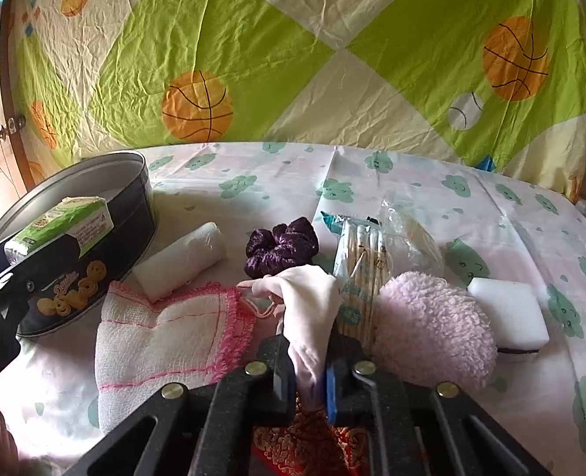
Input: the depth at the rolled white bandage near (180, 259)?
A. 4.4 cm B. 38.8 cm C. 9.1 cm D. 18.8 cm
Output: D
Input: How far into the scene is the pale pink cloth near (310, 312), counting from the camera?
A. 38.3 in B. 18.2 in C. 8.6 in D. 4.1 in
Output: D
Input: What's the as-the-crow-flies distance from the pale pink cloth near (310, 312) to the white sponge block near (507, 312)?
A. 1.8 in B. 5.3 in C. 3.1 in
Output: B
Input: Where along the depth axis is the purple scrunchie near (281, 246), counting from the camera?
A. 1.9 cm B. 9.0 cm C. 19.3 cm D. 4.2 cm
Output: C
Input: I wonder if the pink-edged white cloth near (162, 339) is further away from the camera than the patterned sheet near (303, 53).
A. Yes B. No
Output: B
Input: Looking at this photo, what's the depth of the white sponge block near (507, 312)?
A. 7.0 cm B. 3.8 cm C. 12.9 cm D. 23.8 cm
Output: C
